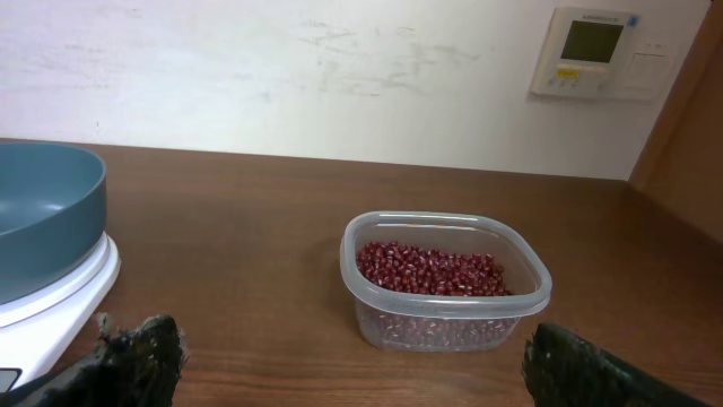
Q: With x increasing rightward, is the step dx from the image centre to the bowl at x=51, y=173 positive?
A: no
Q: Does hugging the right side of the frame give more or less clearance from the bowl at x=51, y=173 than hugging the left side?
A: more
